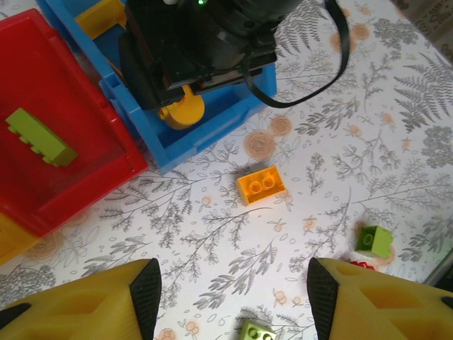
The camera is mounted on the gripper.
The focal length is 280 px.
(1) Horizontal position check: is the red bin near <105, 152> right or left of the blue bin near <219, 120> in the image?
Solution: left
(2) Which way do we move the orange two-by-two brick near <261, 185> to line it up with the gripper, right or left in the photo?
Solution: left
(3) Is the lime green brick near <39, 137> left of the robot's gripper in this frame? (Y/N)
Solution: Y
(4) in the photo, does the blue bin near <219, 120> have to go down or up to get to the orange two-by-two brick near <261, 185>?
Solution: down
